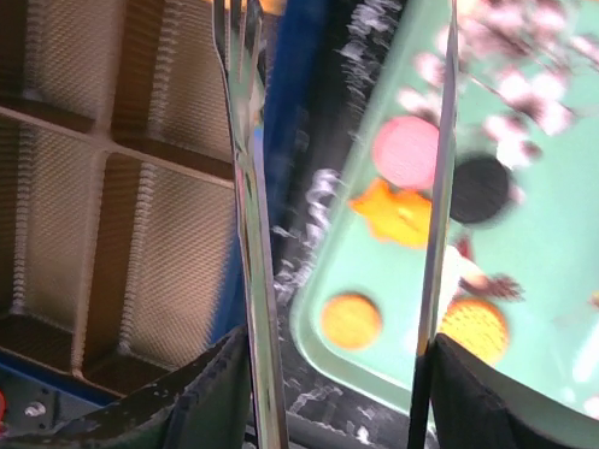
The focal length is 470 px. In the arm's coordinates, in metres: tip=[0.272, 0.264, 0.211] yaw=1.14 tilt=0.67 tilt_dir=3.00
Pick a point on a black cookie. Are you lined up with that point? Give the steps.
Black cookie: pixel (481, 178)
Going straight down, the gripper lands at: (403, 246)
Offset right in the picture ≈ 0.049 m
Offset up in the picture ≈ 0.047 m
Picture right, in the arm's axes = (cos(yaw), sin(yaw)) = (cos(1.14), sin(1.14)) = (0.418, 0.909)
Picture up, in the arm's axes = (-sin(yaw), cos(yaw)) = (-0.909, 0.418)
Move = offset right * picture right + offset up * picture up = 0.049 * (0.418, 0.909) + 0.047 * (-0.909, 0.418) = (-0.022, 0.064) m
Target = tip + move = (0.272, 0.264) + (-0.022, 0.064) = (0.250, 0.328) m
Length of the move = sqrt((-0.022)^2 + 0.064^2) = 0.068 m
Lined up (within 0.02 m)? 0.068 >= 0.02, so no
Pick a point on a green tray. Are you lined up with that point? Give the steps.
Green tray: pixel (556, 240)
Going straight down, the gripper lands at: (403, 246)
Offset right in the picture ≈ 0.100 m
Offset up in the picture ≈ 0.007 m
Picture right, in the arm's axes = (cos(yaw), sin(yaw)) = (cos(1.14), sin(1.14)) = (0.418, 0.909)
Picture up, in the arm's axes = (-sin(yaw), cos(yaw)) = (-0.909, 0.418)
Move = offset right * picture right + offset up * picture up = 0.100 * (0.418, 0.909) + 0.007 * (-0.909, 0.418) = (0.035, 0.094) m
Target = tip + move = (0.272, 0.264) + (0.035, 0.094) = (0.307, 0.358) m
Length of the move = sqrt(0.035^2 + 0.094^2) = 0.100 m
Lined up (within 0.02 m)? 0.100 >= 0.02, so no
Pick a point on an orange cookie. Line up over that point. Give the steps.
Orange cookie: pixel (350, 318)
Going straight down, the gripper lands at: (403, 246)
Offset right in the picture ≈ -0.038 m
Offset up in the picture ≈ -0.055 m
Picture right, in the arm's axes = (cos(yaw), sin(yaw)) = (cos(1.14), sin(1.14)) = (0.418, 0.909)
Picture up, in the arm's axes = (-sin(yaw), cos(yaw)) = (-0.909, 0.418)
Move = offset right * picture right + offset up * picture up = -0.038 * (0.418, 0.909) + (-0.055) * (-0.909, 0.418) = (0.034, -0.058) m
Target = tip + move = (0.272, 0.264) + (0.034, -0.058) = (0.306, 0.206) m
Length of the move = sqrt(0.034^2 + (-0.058)^2) = 0.067 m
Lined up before moving (within 0.02 m)? 0.067 >= 0.02, so no
